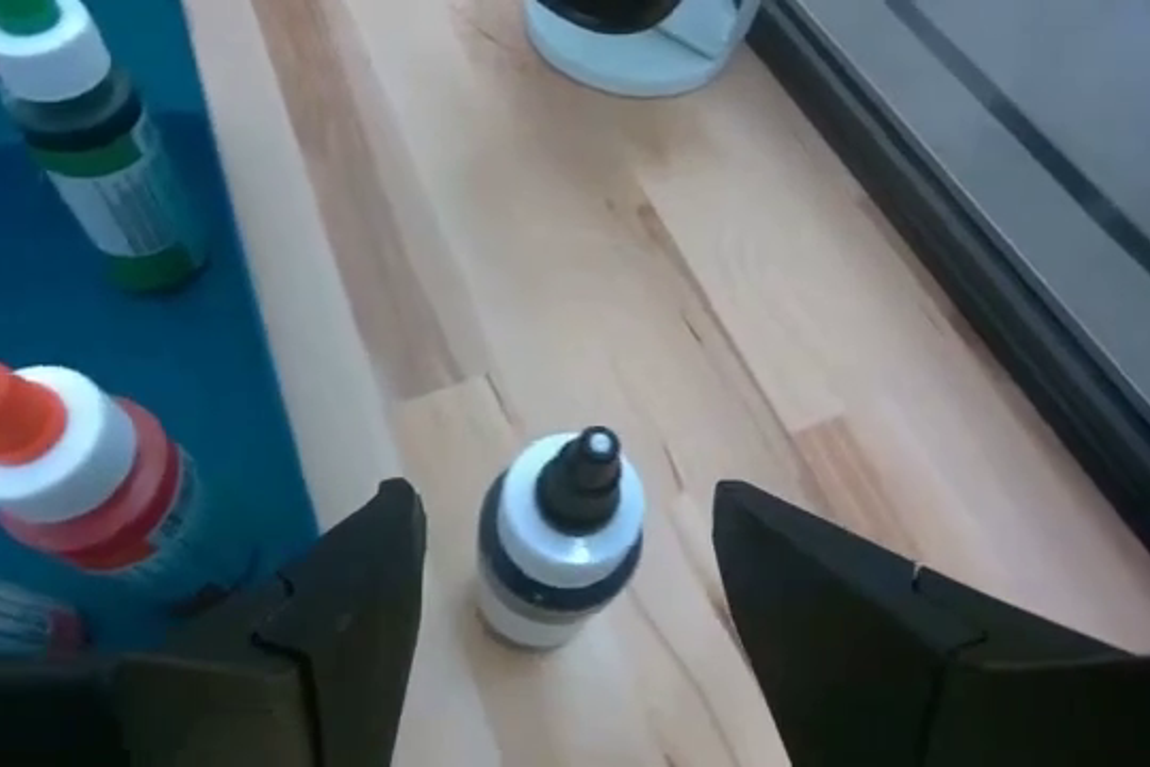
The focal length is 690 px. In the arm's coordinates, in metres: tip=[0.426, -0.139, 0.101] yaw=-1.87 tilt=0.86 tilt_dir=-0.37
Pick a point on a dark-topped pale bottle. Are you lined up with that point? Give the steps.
Dark-topped pale bottle: at (563, 542)
Going straight down, the gripper lands at: (558, 531)
Error right in the picture ≈ 0.001 m
Error up in the picture ≈ -0.001 m
Picture right, in the arm's axes = (cos(yaw), sin(yaw)) = (cos(-1.87), sin(-1.87)) = (-0.295, -0.956)
Picture up, in the arm's axes = (-sin(yaw), cos(yaw)) = (0.956, -0.295)
Move = error right × picture right + error up × picture up = 0.001 × (-0.295, -0.956) + (-0.001) × (0.956, -0.295) = (-0.001, -0.001) m
Target = tip + move = (0.426, -0.139) + (-0.001, -0.001) = (0.425, -0.140) m
Length of the move = √((-0.001)² + (-0.001)²) = 0.001 m
Lined up (within 0.02 m)? 0.001 < 0.02, so yes
